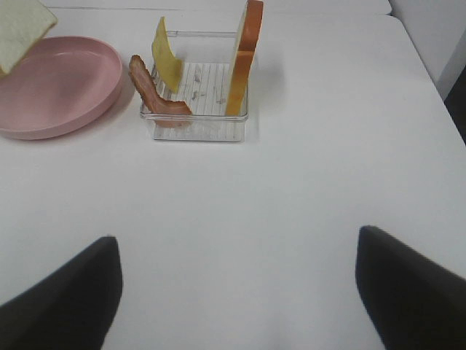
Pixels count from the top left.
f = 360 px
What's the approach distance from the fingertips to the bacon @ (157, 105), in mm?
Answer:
353 mm
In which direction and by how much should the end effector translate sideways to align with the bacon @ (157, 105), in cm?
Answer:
8.8 cm to the left
